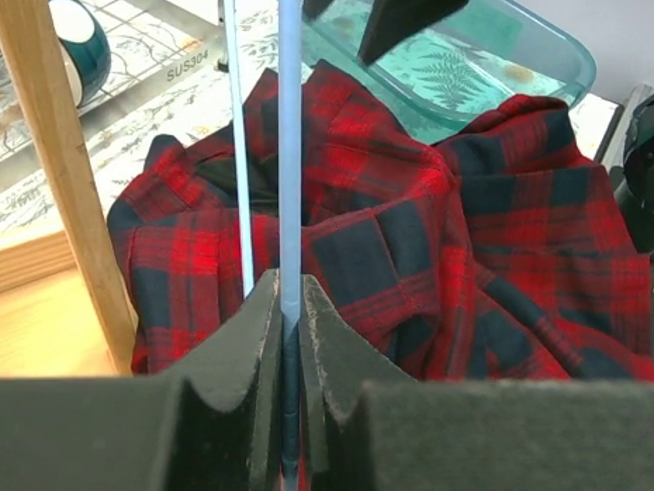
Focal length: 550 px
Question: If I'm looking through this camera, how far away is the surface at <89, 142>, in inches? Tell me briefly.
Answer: The surface at <89, 142> lies at roughly 20.9 in from the camera.

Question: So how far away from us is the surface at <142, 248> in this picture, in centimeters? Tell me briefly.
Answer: The distance between the lens and the surface at <142, 248> is 34.7 cm.

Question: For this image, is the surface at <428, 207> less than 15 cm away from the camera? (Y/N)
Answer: N

